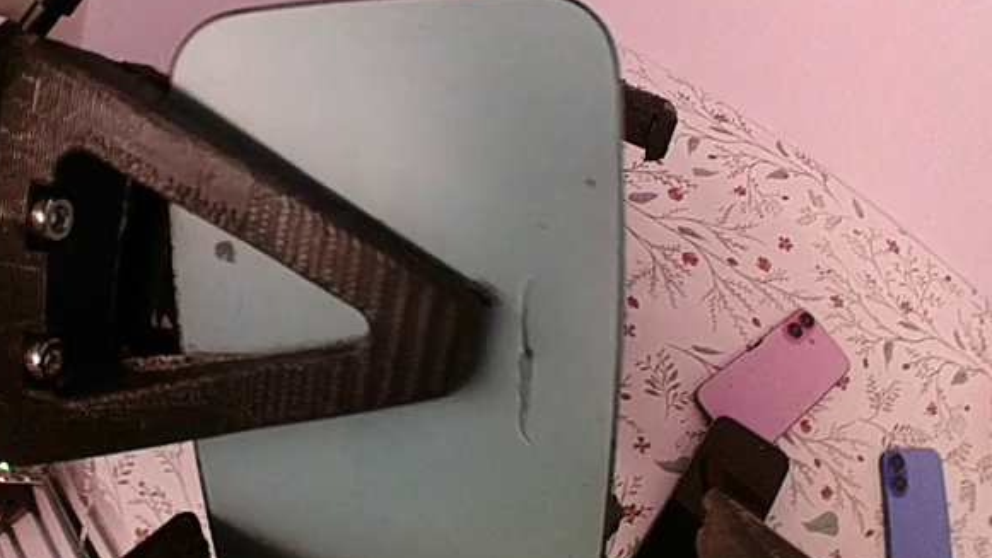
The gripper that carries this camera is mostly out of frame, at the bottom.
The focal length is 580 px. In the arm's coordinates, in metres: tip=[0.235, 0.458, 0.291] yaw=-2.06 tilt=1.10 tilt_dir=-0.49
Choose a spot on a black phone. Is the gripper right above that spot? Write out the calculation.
Black phone: at (736, 463)
Going straight down, the gripper lands at: (455, 548)
Offset right in the picture ≈ 0.195 m
Offset up in the picture ≈ 0.081 m
Picture right, in the arm's axes = (cos(yaw), sin(yaw)) = (cos(-2.06), sin(-2.06)) = (-0.470, -0.883)
Picture up, in the arm's axes = (-sin(yaw), cos(yaw)) = (0.883, -0.470)
Move = offset right · picture right + offset up · picture up = 0.195 · (-0.470, -0.883) + 0.081 · (0.883, -0.470) = (-0.020, -0.210) m
Target = tip + move = (0.235, 0.458) + (-0.020, -0.210) = (0.215, 0.248) m
Length of the move = √((-0.020)² + (-0.210)²) = 0.211 m
Lined up (within 0.02 m)? 0.211 ≥ 0.02, so no
